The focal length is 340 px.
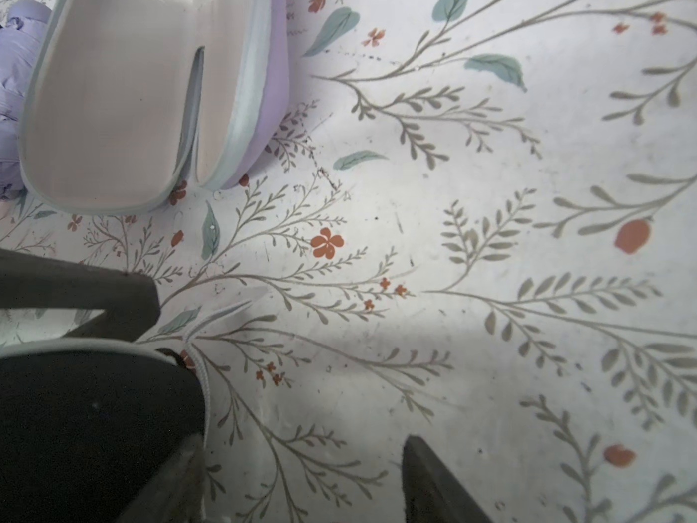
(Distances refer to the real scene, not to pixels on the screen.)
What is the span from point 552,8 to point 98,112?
0.236 meters

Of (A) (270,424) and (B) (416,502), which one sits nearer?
(B) (416,502)

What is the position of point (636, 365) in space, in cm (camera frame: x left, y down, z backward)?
(-8.2, 2.8, -10.9)

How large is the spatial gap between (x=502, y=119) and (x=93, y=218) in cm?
24.4

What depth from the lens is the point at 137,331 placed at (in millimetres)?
111

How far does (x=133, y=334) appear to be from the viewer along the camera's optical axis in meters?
0.111

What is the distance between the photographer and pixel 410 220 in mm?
142

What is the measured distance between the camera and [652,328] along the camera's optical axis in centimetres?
11.1

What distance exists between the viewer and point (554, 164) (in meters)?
0.132

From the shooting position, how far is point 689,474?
0.100m

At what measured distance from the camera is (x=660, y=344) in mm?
109

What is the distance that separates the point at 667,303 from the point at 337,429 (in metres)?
0.109

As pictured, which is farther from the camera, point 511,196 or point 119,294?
point 511,196

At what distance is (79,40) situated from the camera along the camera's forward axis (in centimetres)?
18.6

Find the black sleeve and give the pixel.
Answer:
(9, 466)

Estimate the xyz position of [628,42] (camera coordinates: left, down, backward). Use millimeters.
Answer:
(-100, -74, -137)

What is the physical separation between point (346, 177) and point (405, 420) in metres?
0.098
